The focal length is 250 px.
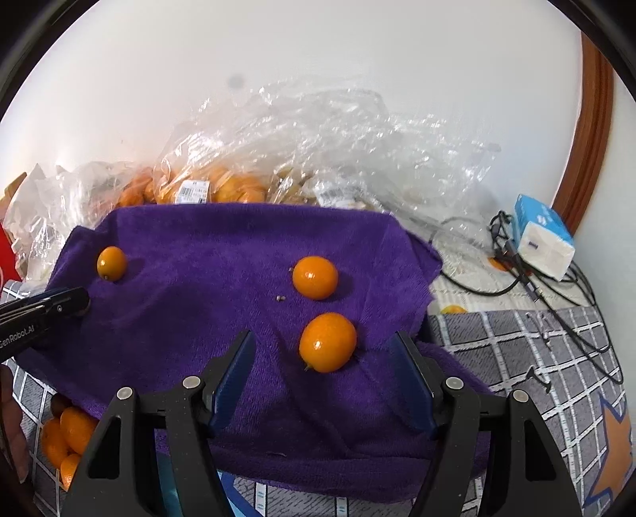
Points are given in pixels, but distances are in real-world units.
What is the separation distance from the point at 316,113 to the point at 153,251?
0.824 ft

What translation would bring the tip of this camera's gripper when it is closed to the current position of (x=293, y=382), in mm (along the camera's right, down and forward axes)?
(-18, 29, 4)

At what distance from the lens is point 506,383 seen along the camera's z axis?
12.8 cm

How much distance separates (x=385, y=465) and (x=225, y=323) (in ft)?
0.438

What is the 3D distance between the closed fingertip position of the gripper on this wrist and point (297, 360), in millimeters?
29

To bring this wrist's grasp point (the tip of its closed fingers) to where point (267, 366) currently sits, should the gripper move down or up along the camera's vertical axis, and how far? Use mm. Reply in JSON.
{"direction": "down", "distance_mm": 22}

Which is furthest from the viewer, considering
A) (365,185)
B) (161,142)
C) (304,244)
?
(161,142)

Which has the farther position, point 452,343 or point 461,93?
point 461,93

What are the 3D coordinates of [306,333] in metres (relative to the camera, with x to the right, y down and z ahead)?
(-0.009, 0.035, 0.135)

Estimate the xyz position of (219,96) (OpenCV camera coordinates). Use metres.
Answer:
(-0.150, -0.253, 0.266)

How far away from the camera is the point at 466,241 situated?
253 millimetres

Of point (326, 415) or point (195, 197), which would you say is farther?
point (195, 197)

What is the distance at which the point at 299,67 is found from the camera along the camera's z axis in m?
0.242

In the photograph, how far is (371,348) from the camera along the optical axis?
0.483 ft

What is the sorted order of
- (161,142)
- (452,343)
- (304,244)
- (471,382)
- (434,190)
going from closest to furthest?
(471,382) < (452,343) < (304,244) < (434,190) < (161,142)

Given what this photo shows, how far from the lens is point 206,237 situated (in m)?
0.223

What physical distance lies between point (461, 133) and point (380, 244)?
253mm

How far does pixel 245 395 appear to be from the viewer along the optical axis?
0.124 metres

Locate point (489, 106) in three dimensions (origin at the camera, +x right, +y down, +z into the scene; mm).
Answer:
(252, -249, 242)

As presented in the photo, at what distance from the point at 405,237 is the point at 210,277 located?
0.166 meters

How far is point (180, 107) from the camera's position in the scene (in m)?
0.271

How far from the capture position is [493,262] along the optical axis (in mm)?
240

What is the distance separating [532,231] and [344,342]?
285mm

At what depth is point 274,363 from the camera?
14.1 centimetres

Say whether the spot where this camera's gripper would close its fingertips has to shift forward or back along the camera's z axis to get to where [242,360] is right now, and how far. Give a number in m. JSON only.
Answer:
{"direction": "back", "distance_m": 0.038}

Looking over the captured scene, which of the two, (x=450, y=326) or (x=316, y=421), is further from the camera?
(x=450, y=326)

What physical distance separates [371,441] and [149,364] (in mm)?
147
